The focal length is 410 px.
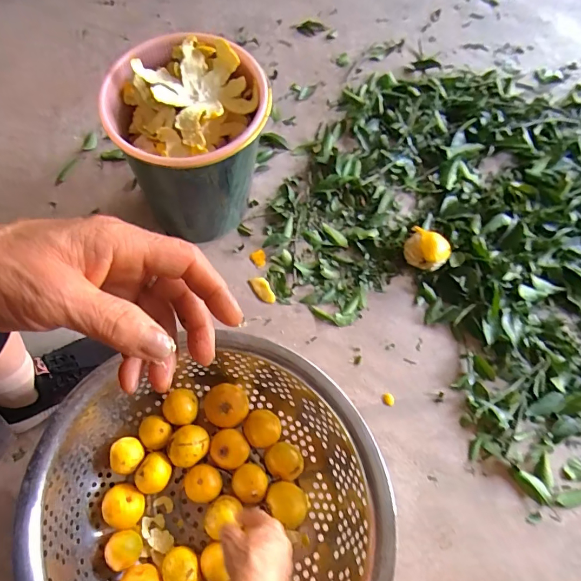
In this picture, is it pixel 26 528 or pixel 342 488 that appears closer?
pixel 26 528

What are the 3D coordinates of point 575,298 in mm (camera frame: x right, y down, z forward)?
(458, 17, 746)

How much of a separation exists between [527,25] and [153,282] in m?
1.167

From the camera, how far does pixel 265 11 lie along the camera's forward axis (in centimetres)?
97.5

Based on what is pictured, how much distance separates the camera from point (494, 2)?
1.056 m

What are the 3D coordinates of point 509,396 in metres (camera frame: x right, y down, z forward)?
(0.321, 0.163, 0.659)

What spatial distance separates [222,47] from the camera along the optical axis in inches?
22.38

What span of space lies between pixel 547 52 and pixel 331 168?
0.590 m

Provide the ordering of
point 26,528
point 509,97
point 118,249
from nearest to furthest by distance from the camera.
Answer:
point 118,249 → point 26,528 → point 509,97

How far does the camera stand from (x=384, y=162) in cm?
82.3

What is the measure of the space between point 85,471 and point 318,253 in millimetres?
503

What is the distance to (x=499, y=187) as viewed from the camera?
2.688 feet

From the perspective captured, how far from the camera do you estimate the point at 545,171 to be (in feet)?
2.788

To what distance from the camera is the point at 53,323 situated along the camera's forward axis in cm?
16.4

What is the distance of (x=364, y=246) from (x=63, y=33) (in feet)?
2.569

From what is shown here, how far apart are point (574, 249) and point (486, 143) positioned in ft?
0.824

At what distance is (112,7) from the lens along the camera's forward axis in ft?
2.977

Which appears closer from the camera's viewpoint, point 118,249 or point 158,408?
point 118,249

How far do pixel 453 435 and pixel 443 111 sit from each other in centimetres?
61.4

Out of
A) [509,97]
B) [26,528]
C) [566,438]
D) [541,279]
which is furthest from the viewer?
[509,97]

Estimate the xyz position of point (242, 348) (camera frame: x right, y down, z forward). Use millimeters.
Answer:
(-67, 78, 528)

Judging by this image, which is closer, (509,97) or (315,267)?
(315,267)

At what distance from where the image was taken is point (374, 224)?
76.7 cm
